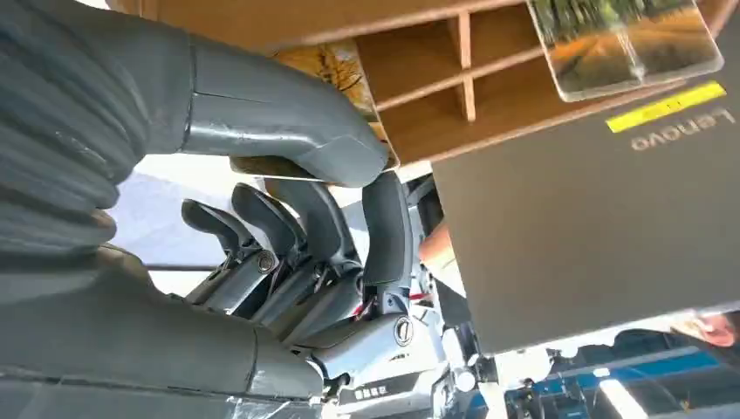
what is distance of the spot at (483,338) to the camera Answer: 26.5 cm
